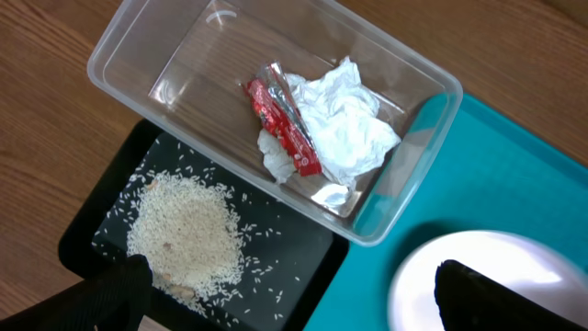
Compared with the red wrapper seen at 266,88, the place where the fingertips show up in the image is lower.
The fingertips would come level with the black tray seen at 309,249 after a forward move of 210 millimetres.
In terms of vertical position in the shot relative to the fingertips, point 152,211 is further up.
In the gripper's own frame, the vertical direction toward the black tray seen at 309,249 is down.
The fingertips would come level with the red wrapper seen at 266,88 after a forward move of 256 millimetres.
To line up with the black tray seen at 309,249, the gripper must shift right.
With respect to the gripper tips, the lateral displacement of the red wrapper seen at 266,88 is 31 millimetres left.
